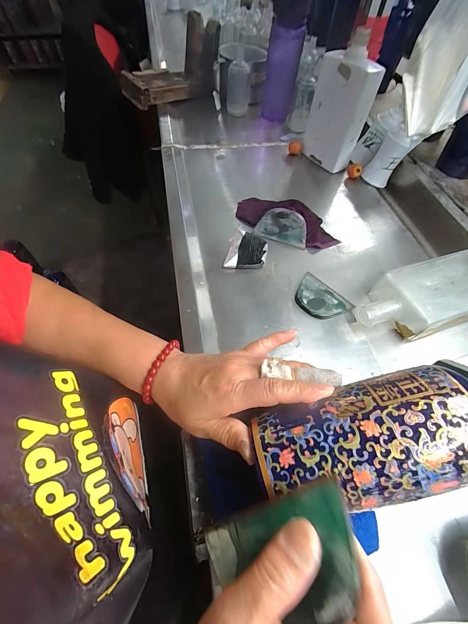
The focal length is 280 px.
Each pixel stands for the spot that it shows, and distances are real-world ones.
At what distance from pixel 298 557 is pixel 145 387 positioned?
0.169m

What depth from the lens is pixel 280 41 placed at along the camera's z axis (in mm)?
607

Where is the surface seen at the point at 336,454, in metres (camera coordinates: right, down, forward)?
(0.067, 0.093, 0.182)

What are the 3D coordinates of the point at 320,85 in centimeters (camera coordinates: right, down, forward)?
(16.3, -42.8, 52.4)

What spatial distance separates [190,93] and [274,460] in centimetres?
88.3

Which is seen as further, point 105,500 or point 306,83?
point 306,83

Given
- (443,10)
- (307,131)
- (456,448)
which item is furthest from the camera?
(307,131)

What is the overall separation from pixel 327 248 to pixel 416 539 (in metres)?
0.382

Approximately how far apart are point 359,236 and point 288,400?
390mm

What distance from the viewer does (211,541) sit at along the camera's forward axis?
7.11 inches

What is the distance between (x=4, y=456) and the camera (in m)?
0.146

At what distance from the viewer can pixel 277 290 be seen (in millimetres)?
407

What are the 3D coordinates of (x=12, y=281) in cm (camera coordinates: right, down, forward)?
(-21.1, -2.9, 26.4)

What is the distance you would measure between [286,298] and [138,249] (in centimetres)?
97.4

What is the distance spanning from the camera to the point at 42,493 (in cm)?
15.2

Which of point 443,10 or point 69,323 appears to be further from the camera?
point 443,10

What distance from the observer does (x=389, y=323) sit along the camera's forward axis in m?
0.390

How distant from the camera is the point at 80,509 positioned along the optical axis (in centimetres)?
16.3

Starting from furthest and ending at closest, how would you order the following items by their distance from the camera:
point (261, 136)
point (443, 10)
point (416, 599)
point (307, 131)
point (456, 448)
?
point (261, 136) > point (307, 131) > point (443, 10) > point (416, 599) > point (456, 448)

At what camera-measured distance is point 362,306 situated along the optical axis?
0.363 m

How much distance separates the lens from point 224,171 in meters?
0.625

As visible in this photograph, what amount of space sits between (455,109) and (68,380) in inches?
23.69

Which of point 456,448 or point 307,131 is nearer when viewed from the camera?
point 456,448
